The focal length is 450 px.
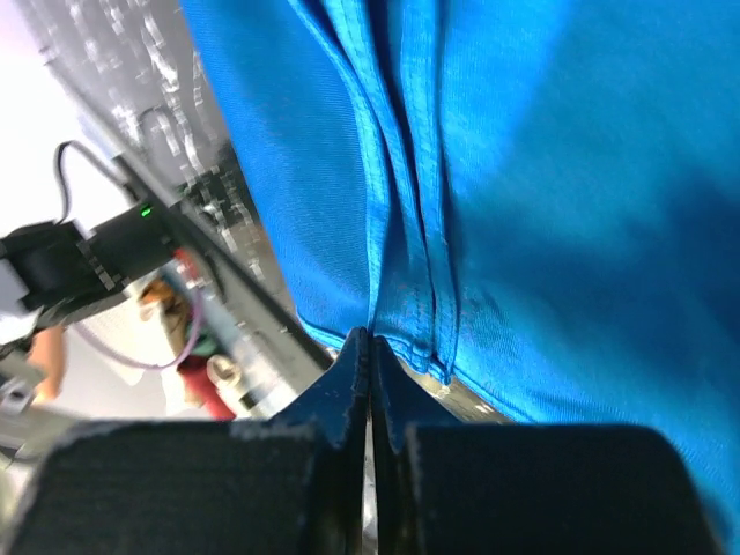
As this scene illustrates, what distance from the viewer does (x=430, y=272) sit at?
0.128m

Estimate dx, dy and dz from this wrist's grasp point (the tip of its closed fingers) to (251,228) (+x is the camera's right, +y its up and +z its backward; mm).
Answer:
(-70, 51, -115)

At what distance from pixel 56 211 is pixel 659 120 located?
0.823 meters

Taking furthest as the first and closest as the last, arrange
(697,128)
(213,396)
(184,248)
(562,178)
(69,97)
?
(213,396) > (69,97) > (184,248) > (562,178) > (697,128)

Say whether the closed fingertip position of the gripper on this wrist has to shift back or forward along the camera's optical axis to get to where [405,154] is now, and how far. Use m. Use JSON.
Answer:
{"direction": "back", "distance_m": 0.039}

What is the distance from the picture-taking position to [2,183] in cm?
61.2

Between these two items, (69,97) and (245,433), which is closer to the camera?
(245,433)

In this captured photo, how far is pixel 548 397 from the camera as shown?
0.126 m

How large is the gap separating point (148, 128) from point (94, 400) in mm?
880

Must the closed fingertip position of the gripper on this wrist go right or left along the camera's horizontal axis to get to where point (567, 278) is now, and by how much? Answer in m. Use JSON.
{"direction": "right", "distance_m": 0.044}

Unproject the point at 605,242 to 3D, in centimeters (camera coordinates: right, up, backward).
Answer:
(4.4, 0.8, -8.7)

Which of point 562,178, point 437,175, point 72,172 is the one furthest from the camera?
point 72,172

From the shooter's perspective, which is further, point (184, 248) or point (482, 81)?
point (184, 248)

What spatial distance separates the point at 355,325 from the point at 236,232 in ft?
0.560

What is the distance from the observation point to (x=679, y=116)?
66mm

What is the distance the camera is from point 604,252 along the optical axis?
0.289 feet

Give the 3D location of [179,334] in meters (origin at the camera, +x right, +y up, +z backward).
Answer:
(-0.332, -0.089, -0.768)

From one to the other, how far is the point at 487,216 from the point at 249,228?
19.1cm

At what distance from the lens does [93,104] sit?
0.445 meters

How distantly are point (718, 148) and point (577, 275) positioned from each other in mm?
37

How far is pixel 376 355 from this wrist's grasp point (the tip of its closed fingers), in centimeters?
3.0

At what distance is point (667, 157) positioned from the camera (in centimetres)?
7.0

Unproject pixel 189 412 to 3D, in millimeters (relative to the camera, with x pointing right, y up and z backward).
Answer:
(-365, -255, -885)

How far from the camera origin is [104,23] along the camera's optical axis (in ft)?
0.872

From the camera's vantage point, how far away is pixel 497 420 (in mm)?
158

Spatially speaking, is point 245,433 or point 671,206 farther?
point 671,206

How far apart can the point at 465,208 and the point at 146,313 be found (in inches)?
29.94
